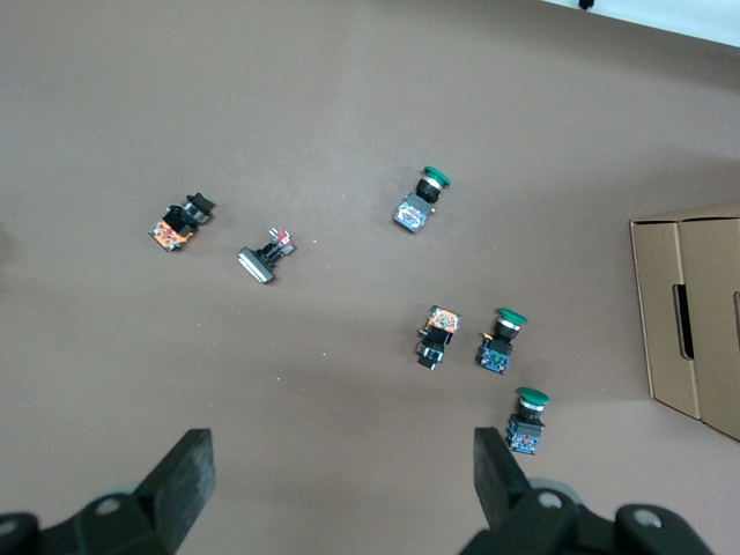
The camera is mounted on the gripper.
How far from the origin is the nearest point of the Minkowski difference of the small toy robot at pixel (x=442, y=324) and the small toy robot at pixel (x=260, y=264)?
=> 7 inches
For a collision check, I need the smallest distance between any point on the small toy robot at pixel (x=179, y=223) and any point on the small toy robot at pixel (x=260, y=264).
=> 2 inches
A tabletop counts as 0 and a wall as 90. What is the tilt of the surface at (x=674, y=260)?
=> 89°
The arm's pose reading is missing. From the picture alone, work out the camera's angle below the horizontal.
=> 86°
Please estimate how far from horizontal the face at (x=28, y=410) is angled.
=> 0°
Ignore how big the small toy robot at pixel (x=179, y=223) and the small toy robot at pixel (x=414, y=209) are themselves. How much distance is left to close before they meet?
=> 9 inches
